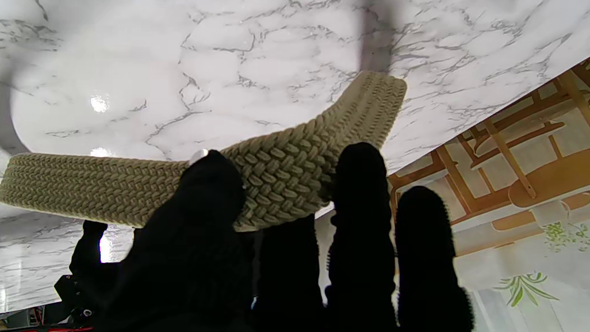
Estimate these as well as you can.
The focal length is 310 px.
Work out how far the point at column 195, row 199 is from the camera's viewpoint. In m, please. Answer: about 0.074 meters
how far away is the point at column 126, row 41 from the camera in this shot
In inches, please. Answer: about 7.3 inches
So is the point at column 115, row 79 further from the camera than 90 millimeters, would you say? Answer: yes
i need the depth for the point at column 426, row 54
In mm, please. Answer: about 283 millimeters
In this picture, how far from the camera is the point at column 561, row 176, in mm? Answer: about 526 millimeters
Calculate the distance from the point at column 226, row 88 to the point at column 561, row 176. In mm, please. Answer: about 575 millimeters
